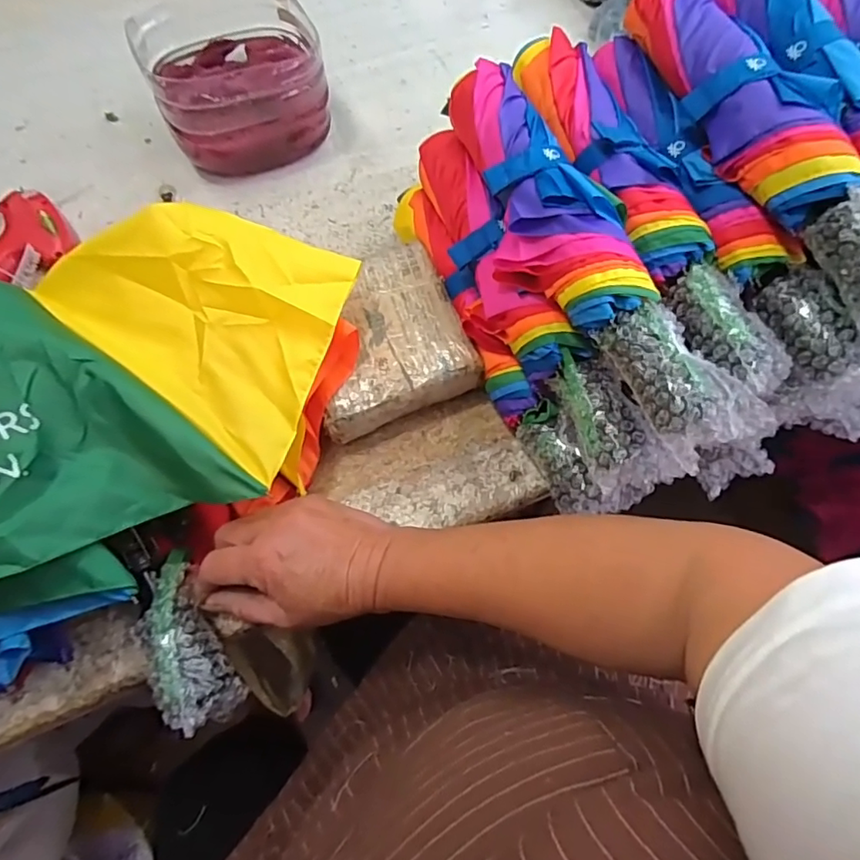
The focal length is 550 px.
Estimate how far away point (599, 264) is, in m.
0.33
